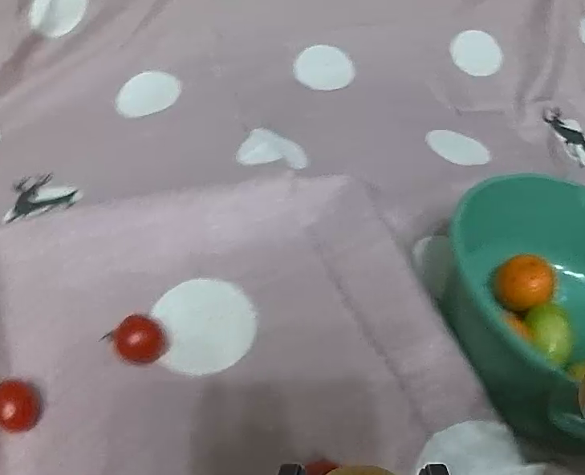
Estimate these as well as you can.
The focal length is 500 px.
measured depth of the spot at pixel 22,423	22.3 cm.
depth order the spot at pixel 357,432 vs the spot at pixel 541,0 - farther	The spot at pixel 541,0.
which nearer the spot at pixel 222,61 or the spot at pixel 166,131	The spot at pixel 166,131.
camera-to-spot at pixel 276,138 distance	44.3 cm.
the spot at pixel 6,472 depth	21.0 cm.
